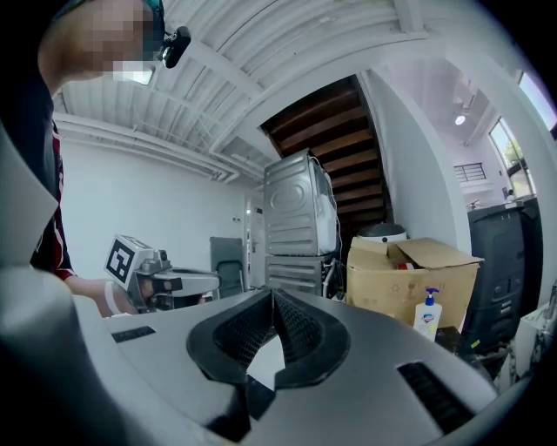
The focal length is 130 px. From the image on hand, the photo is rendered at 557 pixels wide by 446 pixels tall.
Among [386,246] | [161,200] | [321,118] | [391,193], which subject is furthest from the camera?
[391,193]

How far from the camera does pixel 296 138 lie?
5.103ft

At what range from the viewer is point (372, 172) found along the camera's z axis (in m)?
1.568

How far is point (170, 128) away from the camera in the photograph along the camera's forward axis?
1.331 metres

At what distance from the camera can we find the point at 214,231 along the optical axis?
7.112 feet

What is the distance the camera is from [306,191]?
0.947 metres

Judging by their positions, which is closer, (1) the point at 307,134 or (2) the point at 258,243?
(1) the point at 307,134

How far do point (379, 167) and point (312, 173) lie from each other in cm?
125.0

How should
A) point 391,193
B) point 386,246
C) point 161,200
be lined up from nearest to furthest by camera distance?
point 386,246 < point 161,200 < point 391,193

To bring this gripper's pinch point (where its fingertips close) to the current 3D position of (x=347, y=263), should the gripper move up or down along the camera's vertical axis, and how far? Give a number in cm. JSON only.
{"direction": "down", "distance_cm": 13.7}

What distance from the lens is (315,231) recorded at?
87.9cm

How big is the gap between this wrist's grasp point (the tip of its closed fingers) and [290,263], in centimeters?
90.0

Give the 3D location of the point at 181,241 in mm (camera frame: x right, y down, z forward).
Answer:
(-1458, 286, 1711)

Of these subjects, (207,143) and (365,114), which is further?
(207,143)

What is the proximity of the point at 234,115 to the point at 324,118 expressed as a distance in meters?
1.107

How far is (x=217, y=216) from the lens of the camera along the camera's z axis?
2256 millimetres

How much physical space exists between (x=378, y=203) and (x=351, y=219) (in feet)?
1.945

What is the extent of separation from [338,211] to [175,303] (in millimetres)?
2495

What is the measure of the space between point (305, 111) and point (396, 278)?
175.2 cm

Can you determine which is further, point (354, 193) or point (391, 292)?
point (354, 193)

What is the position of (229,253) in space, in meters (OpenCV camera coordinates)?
(-0.830, 0.514, 2.122)

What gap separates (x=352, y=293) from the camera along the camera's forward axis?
18.76 inches

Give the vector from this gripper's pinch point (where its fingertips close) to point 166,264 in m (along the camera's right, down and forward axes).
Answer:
(-0.196, 0.023, 0.084)

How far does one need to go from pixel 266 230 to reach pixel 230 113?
1568 millimetres

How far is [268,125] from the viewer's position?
156.6cm

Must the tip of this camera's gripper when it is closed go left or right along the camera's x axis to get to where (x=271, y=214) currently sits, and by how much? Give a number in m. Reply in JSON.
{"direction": "left", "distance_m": 0.055}

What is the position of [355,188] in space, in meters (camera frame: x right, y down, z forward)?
(1.244, -0.551, 1.906)
